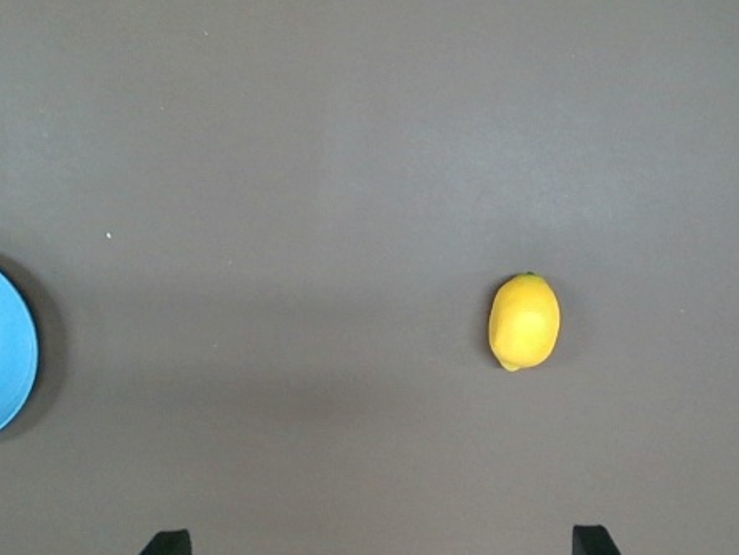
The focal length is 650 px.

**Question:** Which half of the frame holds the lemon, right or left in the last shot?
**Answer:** right

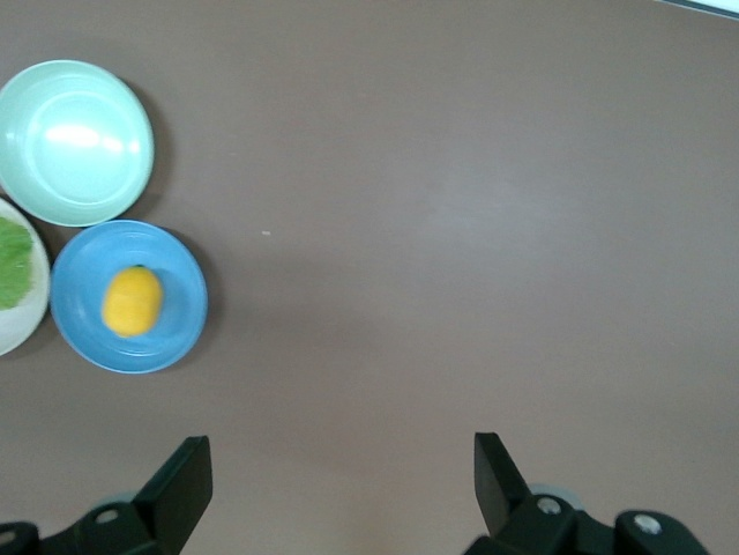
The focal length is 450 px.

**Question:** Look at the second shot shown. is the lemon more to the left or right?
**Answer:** left

